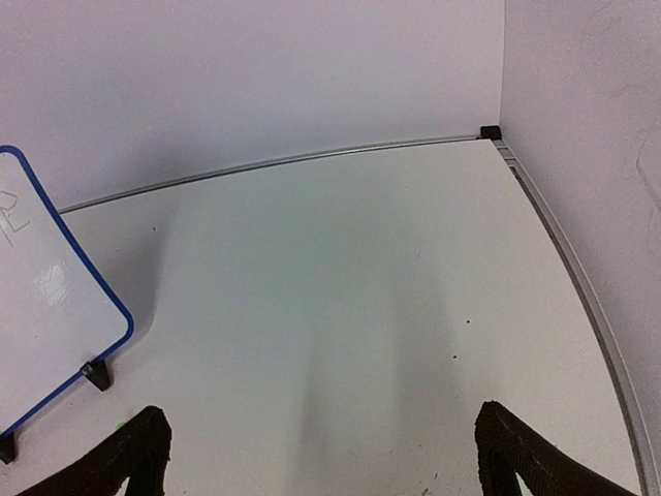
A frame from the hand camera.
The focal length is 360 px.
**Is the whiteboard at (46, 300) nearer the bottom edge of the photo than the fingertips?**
No.

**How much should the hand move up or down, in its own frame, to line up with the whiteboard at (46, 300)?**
Move the gripper 0.061 metres down.

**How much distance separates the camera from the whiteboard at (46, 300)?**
The whiteboard at (46, 300) sits about 0.245 metres away.

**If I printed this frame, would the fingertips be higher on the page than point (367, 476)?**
Yes.

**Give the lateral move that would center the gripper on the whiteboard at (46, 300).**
My estimate is 0.244 metres left.

